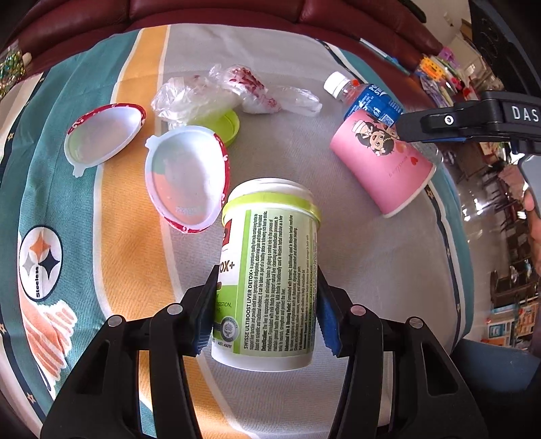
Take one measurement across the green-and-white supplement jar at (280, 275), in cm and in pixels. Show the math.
Actual size ≈ 4.5 cm
Edges: (219, 270), (317, 279)
Size in pixels = √((317 − 219)² + (279 − 270)²) = 98 px
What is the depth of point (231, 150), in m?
0.160
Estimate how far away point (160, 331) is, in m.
0.061
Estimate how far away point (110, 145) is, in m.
0.120
